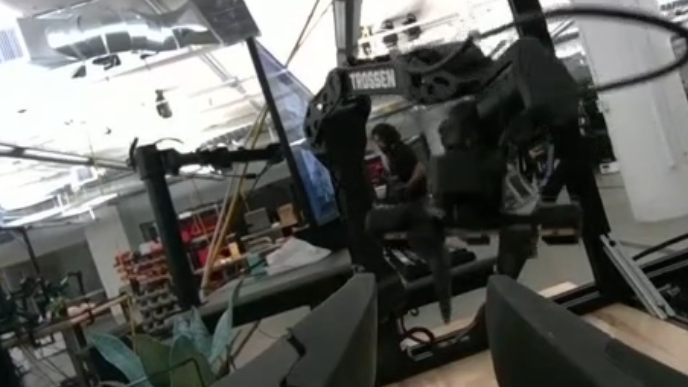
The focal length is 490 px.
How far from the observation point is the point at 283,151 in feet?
3.359

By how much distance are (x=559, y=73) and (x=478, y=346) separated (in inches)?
13.39

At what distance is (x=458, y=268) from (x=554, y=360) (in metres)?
0.692

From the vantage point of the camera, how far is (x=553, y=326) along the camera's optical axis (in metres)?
0.075

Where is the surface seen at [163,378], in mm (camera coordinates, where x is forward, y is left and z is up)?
(505, 180, -186)

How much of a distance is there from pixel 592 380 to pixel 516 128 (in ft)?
1.160

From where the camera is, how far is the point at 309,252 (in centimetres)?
99.2

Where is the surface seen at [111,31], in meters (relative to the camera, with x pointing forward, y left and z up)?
(3.295, 1.466, 1.029)

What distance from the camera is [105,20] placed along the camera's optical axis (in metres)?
3.281

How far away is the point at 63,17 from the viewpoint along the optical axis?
3.257 m

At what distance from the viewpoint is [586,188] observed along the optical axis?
2.248ft

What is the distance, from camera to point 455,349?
58.6 cm

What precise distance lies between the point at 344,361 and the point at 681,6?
224.25 inches

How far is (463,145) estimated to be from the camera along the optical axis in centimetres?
40.6

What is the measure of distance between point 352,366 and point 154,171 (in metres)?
1.026

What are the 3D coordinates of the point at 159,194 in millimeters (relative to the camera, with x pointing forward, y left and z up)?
(1019, 366, -3)

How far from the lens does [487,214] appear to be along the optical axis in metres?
0.411

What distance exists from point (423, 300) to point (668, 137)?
3.227 meters
